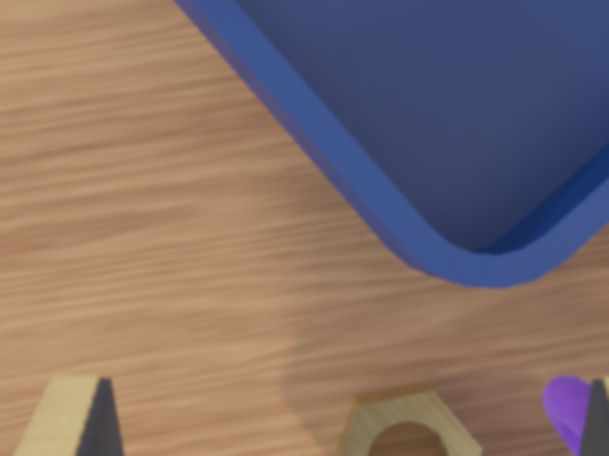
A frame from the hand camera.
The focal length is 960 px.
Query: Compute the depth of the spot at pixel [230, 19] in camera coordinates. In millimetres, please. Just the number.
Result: 207
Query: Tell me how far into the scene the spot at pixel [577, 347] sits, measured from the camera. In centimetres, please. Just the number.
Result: 25.3
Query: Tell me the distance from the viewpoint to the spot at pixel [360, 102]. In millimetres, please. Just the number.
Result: 251
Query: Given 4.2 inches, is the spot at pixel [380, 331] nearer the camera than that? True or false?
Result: false
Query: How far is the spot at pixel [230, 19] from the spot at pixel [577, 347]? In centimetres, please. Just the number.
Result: 12.6
